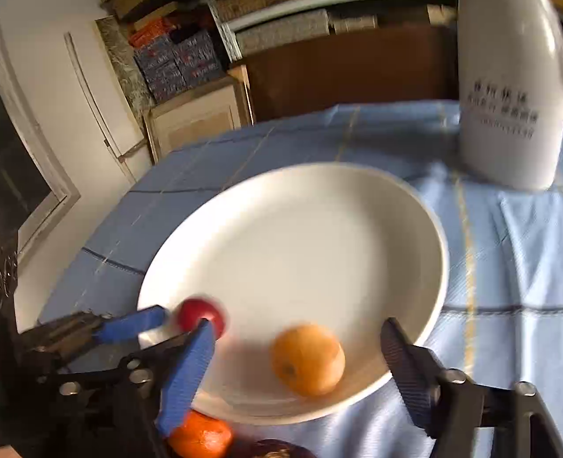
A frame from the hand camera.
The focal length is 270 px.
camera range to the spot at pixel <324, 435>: 12.7 cm
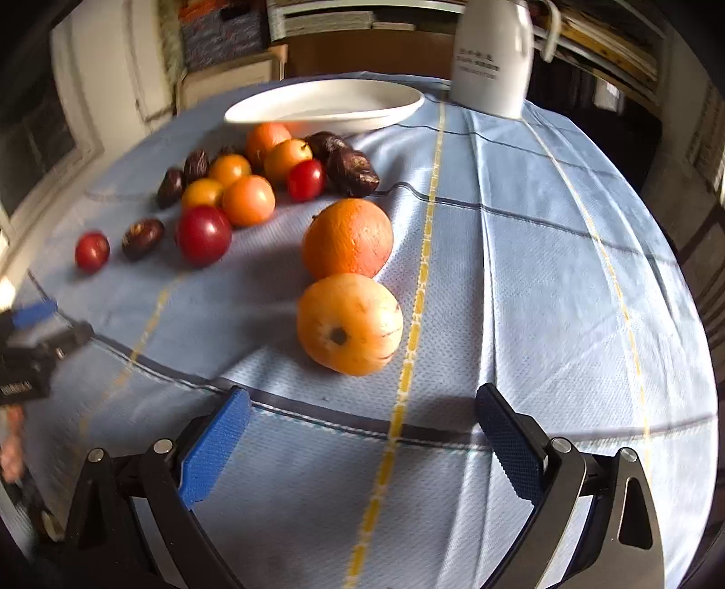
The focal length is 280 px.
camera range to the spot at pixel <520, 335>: 12.6 cm
